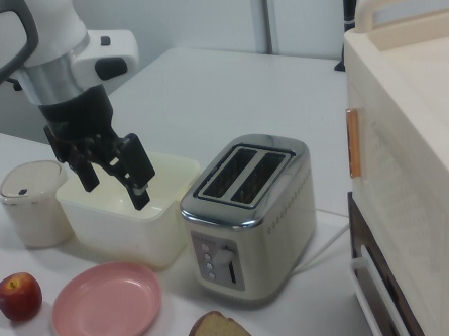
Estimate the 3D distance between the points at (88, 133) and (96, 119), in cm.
1.8
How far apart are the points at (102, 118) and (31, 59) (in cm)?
10.7
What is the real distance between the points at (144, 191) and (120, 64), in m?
0.163
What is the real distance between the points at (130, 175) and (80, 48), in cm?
15.1
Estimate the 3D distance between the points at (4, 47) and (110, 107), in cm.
16.6
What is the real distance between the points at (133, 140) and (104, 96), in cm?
5.8
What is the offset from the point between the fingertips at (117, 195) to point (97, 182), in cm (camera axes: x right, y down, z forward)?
-2.8, -1.5, 3.1
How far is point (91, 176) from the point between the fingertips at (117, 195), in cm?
4.7
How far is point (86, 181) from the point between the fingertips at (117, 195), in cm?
4.7
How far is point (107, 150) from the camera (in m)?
0.682
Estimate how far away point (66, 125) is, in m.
0.657
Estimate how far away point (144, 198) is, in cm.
71.7
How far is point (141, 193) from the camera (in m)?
0.711
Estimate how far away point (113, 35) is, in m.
0.649
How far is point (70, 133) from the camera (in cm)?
66.3
